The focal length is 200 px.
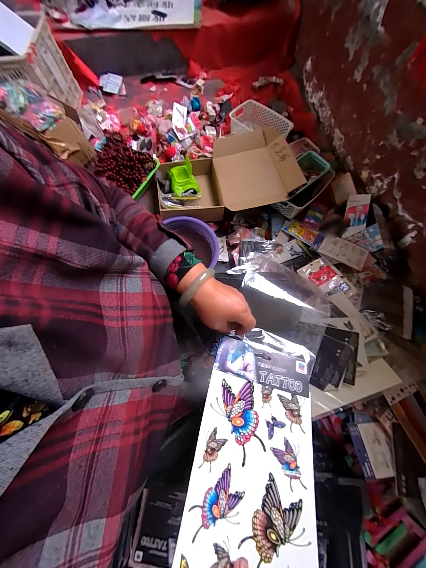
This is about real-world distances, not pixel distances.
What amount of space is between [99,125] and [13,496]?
1.524 meters

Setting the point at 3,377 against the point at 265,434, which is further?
the point at 265,434

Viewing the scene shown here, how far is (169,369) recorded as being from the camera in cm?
25.6

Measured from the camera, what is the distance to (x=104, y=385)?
0.179m

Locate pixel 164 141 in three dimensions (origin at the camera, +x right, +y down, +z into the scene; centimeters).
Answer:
(-25.1, -73.6, 103.6)

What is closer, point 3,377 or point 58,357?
point 3,377

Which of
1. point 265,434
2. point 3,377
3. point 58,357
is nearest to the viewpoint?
point 3,377

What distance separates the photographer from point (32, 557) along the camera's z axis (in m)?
0.140

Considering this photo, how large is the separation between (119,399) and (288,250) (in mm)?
772

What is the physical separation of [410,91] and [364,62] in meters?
0.306

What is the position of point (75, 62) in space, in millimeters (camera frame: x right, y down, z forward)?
(-846, -1366, 1233)

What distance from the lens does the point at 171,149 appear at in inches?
40.64

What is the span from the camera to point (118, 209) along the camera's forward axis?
0.298 meters

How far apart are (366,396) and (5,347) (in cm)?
77.8

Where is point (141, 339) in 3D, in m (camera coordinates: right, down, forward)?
(-0.076, 0.059, 0.212)

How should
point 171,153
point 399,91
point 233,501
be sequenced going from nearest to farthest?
1. point 233,501
2. point 399,91
3. point 171,153

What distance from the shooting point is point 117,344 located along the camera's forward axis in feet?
0.620

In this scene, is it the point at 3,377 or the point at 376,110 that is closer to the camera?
the point at 3,377

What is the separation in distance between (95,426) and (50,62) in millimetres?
1725

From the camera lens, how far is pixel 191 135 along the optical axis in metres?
1.022

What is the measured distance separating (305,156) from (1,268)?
107.4 centimetres

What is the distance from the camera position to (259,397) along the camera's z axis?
0.997 feet

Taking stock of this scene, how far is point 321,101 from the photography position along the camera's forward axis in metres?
1.067
